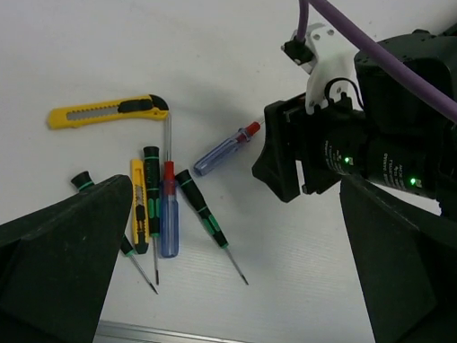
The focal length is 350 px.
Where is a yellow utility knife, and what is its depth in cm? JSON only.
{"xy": [150, 107], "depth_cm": 40.1}
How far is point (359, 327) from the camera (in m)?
0.42
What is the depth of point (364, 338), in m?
0.42
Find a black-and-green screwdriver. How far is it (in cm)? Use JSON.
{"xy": [196, 199], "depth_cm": 38.7}
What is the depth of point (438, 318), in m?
0.07
